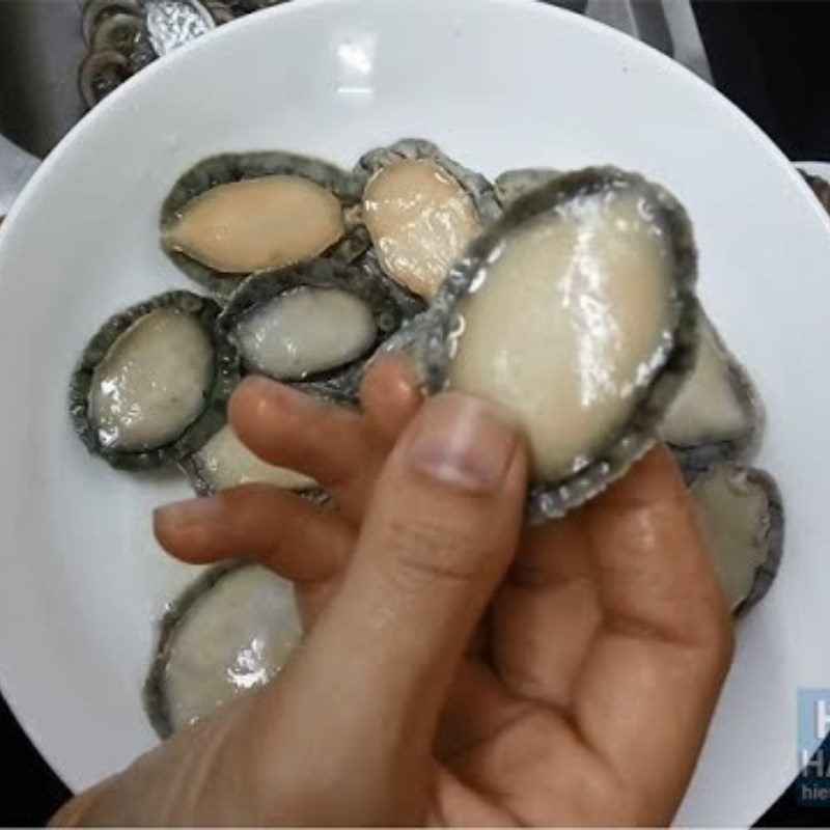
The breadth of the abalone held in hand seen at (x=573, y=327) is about two inches.
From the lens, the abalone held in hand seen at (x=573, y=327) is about fifteen inches away.
